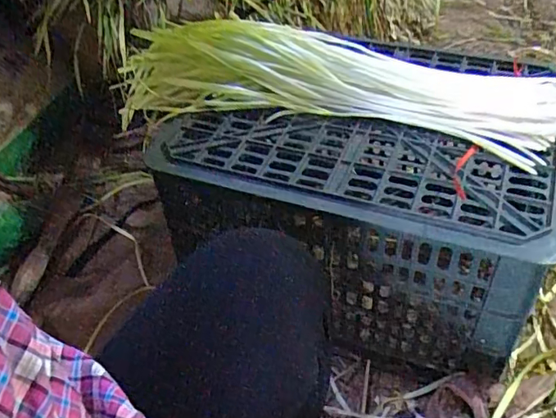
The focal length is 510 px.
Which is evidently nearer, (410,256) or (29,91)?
(410,256)

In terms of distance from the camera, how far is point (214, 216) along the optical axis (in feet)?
2.22

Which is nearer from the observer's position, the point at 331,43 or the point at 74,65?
the point at 331,43

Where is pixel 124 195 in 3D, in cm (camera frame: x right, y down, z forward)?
(-30.3, -2.6, 103.3)

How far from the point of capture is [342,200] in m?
0.56

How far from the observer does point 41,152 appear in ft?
3.47

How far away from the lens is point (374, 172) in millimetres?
587

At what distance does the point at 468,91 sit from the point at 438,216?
17.0 centimetres

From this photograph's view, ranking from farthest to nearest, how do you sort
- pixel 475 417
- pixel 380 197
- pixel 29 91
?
1. pixel 29 91
2. pixel 475 417
3. pixel 380 197

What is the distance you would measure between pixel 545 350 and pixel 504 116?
359 mm

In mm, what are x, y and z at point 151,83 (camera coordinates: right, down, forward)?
(-185, -184, 769)

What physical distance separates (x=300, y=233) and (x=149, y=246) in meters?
0.40

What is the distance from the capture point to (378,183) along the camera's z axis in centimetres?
57.4

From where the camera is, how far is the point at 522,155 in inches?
22.83

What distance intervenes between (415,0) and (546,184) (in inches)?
32.43

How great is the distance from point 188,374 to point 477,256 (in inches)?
22.11

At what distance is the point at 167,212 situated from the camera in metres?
0.72

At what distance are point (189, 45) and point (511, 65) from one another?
45.4cm

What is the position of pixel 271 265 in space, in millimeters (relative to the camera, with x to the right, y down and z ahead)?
(-9, 78, 711)

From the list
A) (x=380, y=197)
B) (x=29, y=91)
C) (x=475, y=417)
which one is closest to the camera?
(x=380, y=197)

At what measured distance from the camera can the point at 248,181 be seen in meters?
0.59

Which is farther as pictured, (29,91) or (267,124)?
(29,91)

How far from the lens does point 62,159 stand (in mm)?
1068
